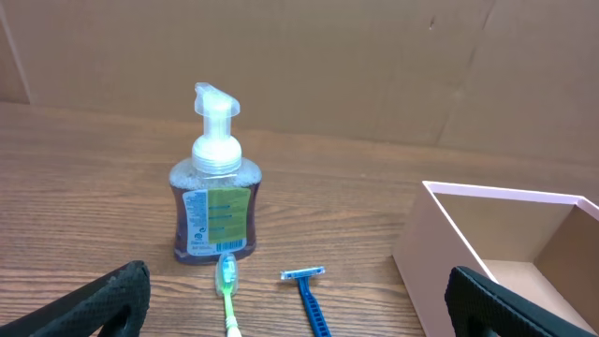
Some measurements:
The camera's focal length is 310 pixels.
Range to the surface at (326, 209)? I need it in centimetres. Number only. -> 40.6
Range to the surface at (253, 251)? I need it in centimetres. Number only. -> 32.5
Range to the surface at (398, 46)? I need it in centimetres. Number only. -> 54.7
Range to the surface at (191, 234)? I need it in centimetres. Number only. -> 27.9
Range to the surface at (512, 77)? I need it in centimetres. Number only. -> 59.4
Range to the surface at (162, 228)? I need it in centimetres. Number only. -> 33.7
